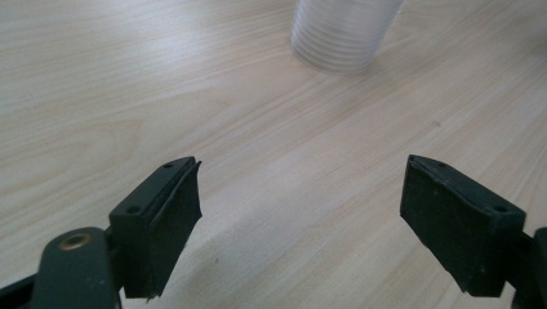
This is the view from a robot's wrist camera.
Question: Please tell me the depth of the spot at (x=443, y=245) as seen from the camera. I need it in centimetres. A rough figure will do.
Answer: around 8 centimetres

Question: I'd like the distance from the camera to the spot at (x=230, y=236). I need it in centimetres. A rough figure will do.
Answer: around 13 centimetres

Question: Straight-line distance, the spot at (x=399, y=285) to the spot at (x=483, y=39), in centimetres? A rough figure will do.
Answer: around 28 centimetres

Question: I'd like the distance from the camera to the spot at (x=186, y=273). I need it in centimetres. A rough figure will do.
Answer: around 12 centimetres

Question: So how far away from us is the spot at (x=484, y=204) in this picture, in centimetres? A rough figure will do.
Answer: around 7 centimetres

